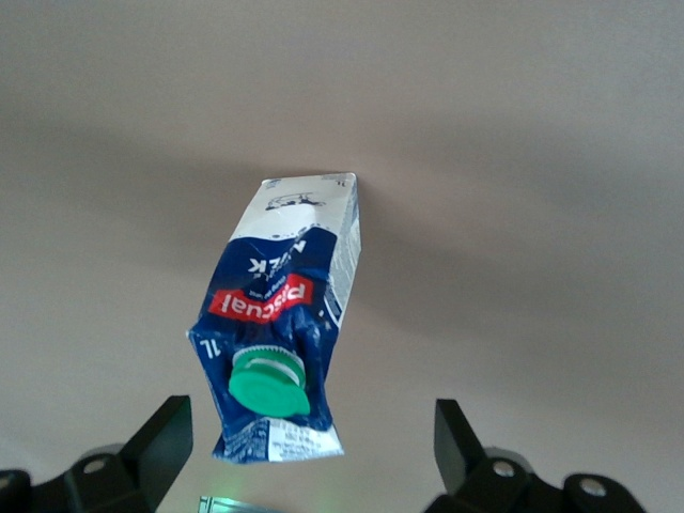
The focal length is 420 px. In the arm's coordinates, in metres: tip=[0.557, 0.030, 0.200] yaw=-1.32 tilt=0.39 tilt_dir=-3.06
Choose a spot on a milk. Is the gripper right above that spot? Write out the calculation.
Milk: at (283, 342)
Going straight down, the gripper lands at: (319, 394)
Gap right in the image ≈ -0.014 m
Gap up in the image ≈ 0.020 m
Image right, in the arm's axes = (cos(yaw), sin(yaw)) = (cos(-1.32), sin(-1.32)) = (0.248, -0.969)
Image up, in the arm's axes = (-sin(yaw), cos(yaw)) = (0.969, 0.248)
Move = gap right × image right + gap up × image up = -0.014 × (0.248, -0.969) + 0.020 × (0.969, 0.248) = (0.016, 0.019) m
Goal = tip + move = (0.557, 0.030) + (0.016, 0.019) = (0.573, 0.049) m
Distance to move = √(0.016² + 0.019²) = 0.025 m
Lined up (within 0.02 m)? 0.025 ≥ 0.02, so no
